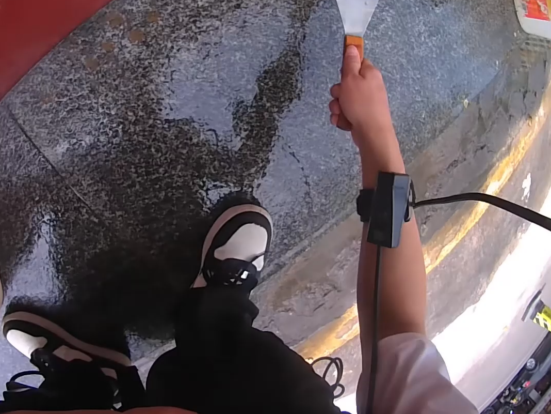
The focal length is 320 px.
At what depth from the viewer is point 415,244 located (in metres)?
0.317

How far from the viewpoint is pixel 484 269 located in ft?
4.193

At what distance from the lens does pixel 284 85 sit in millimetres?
432

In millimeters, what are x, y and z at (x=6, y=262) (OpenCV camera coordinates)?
(-414, 96, 358)

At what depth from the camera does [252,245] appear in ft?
1.497

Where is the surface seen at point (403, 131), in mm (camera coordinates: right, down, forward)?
(250, -139, 563)

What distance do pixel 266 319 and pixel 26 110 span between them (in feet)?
2.469

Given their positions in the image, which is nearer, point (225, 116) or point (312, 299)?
point (225, 116)

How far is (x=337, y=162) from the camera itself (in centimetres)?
53.0

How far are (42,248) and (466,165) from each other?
1144 millimetres

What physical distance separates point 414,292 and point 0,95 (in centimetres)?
53.9

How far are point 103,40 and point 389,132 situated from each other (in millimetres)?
352

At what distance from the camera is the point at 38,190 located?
345mm

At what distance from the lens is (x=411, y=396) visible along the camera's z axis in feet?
0.635

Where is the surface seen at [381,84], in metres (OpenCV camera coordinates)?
(0.127, -0.138, 0.335)

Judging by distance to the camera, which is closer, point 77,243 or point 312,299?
point 77,243

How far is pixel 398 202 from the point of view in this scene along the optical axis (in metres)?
0.275

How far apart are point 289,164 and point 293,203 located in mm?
71

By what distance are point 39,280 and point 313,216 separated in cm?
48.0

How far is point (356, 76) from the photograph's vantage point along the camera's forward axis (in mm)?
324
